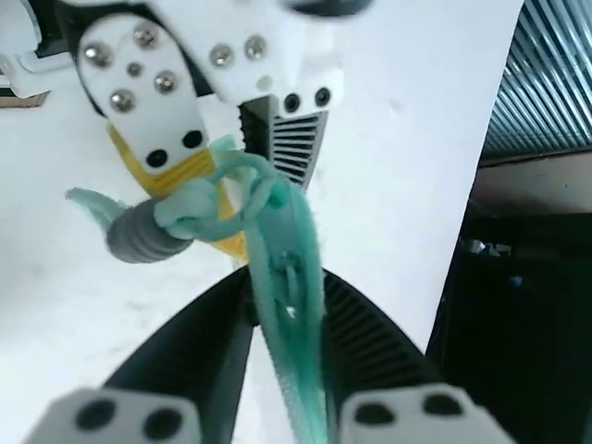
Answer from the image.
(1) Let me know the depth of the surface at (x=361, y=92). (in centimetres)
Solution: 46.6 cm
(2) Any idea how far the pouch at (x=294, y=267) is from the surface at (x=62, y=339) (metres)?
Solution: 0.254 m
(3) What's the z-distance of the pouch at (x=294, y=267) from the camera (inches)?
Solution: 4.3 in
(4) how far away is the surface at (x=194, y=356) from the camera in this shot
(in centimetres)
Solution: 9.5 cm
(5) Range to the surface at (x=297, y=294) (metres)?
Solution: 0.109 m
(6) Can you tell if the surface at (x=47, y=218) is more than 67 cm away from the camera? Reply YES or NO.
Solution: NO
